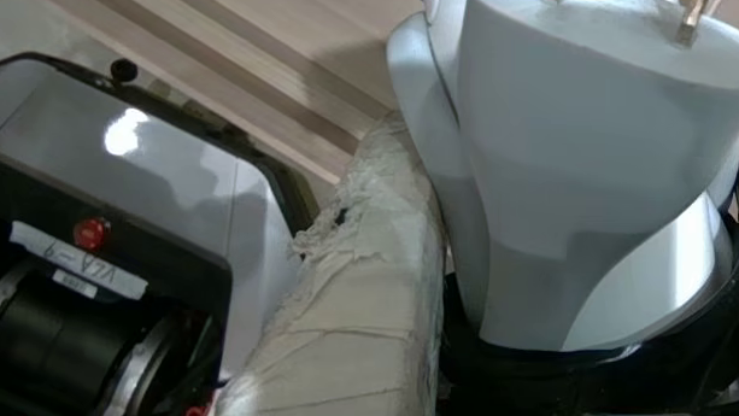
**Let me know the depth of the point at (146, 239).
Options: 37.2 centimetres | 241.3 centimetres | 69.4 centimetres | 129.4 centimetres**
69.4 centimetres

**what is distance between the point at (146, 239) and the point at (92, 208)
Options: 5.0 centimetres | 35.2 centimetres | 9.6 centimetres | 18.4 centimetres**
5.0 centimetres

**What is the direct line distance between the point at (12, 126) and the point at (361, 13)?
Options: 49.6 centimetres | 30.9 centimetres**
30.9 centimetres

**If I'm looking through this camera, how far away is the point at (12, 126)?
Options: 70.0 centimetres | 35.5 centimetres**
70.0 centimetres

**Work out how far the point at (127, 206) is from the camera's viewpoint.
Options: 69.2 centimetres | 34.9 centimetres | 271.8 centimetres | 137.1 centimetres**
69.2 centimetres

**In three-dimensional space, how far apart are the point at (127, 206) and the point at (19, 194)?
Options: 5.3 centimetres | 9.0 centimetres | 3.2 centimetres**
9.0 centimetres

